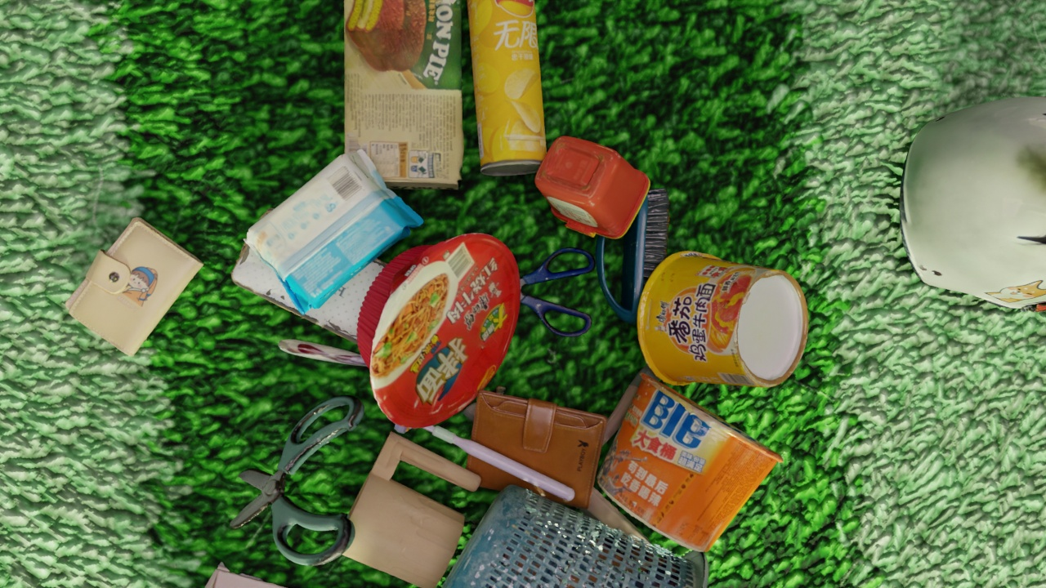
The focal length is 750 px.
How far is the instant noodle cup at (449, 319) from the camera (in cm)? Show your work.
Opposite edges: (439, 242), (438, 424)
Real span across the view ≈ 17.0 cm
Span in the image = √((439 − 438)² + (424 − 242)²) = 182 px
Depth = focal length × real span / span in the image = 750 × 17.0 / 182 = 70.1 cm
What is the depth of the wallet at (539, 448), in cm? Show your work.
Opposite edges: (471, 433), (598, 460)
Real span across the view ≈ 13.0 cm
Span in the image = √((598 − 471)² + (460 − 433)²) = 130 px
Depth = focal length × real span / span in the image = 750 × 13.0 / 130 = 75.0 cm
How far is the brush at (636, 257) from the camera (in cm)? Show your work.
Opposite edges: (644, 200), (635, 324)
Real span across the view ≈ 12.7 cm
Span in the image = √((644 − 635)² + (324 − 200)²) = 124 px
Depth = focal length × real span / span in the image = 750 × 12.7 / 124 = 76.8 cm
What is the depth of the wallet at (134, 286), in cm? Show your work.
Opposite edges: (166, 237), (94, 333)
Real span across the view ≈ 11.9 cm
Span in the image = √((166 − 94)² + (333 − 237)²) = 120 px
Depth = focal length × real span / span in the image = 750 × 11.9 / 120 = 74.4 cm
